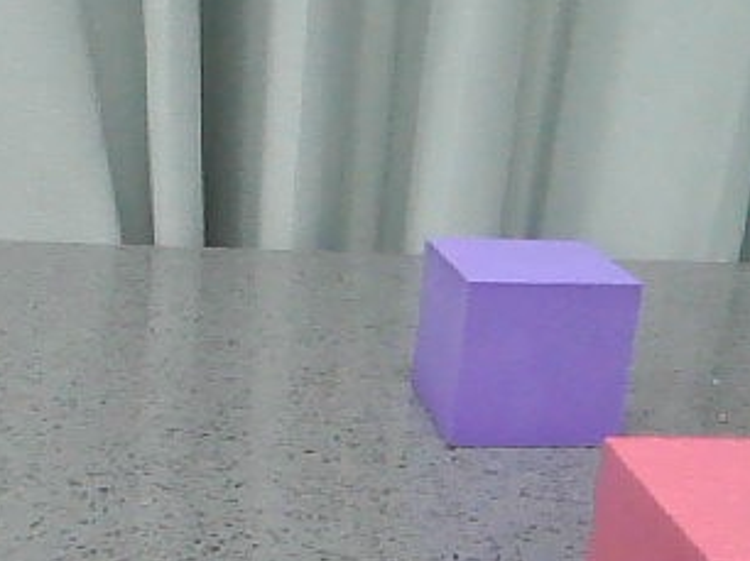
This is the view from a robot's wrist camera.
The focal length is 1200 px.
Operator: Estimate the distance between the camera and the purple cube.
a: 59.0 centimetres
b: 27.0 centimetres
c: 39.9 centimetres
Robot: c
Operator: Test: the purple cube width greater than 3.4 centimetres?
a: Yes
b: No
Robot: a
